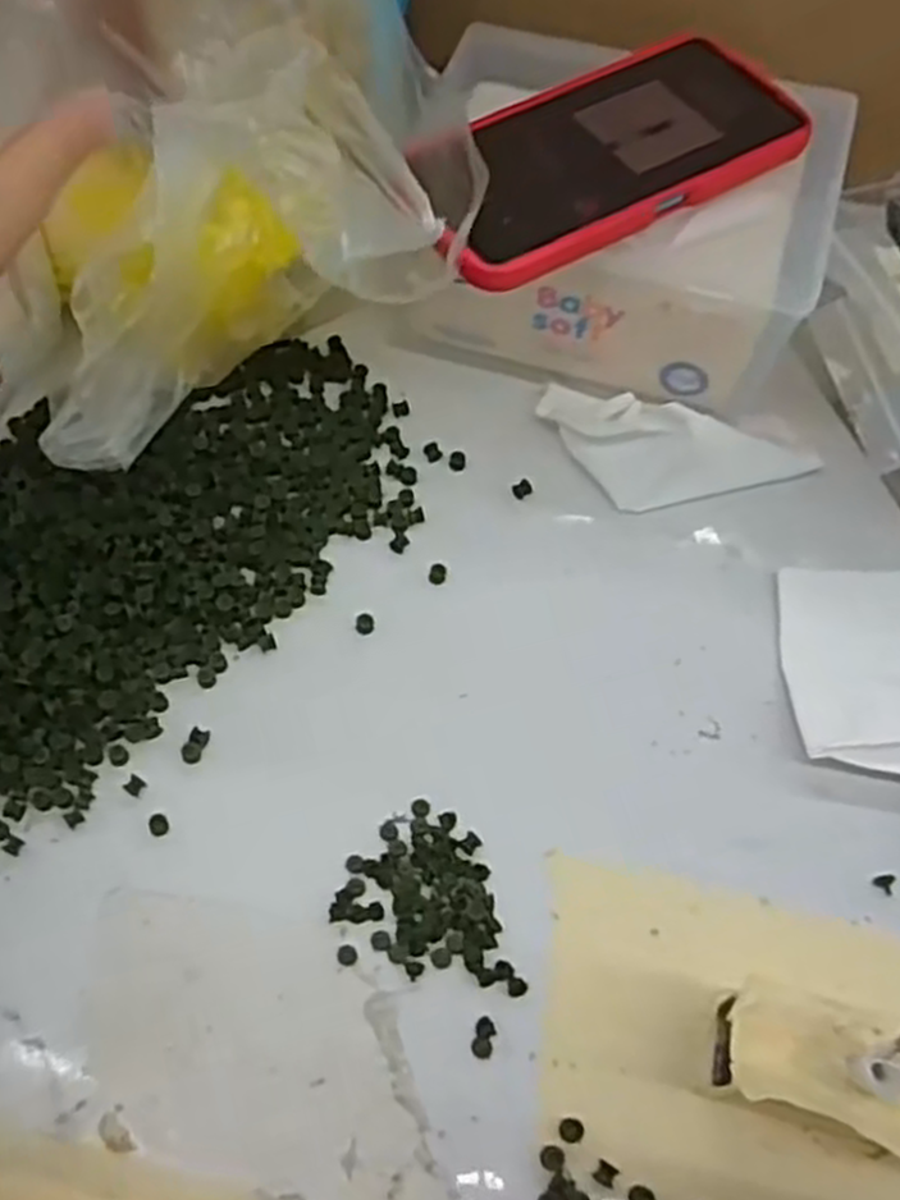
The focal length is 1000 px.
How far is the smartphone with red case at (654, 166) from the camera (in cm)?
40.8
